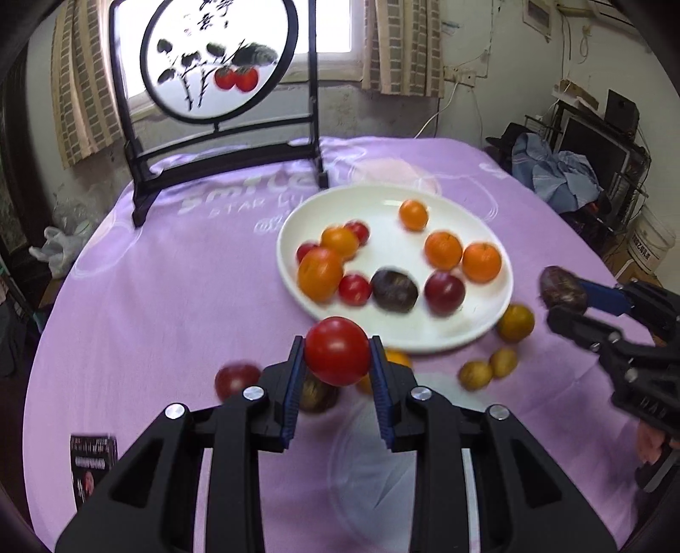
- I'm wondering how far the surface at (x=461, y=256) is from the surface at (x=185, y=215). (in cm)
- 39.6 cm
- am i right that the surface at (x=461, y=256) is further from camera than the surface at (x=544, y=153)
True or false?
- False.
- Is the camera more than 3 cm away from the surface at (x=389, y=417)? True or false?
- True.
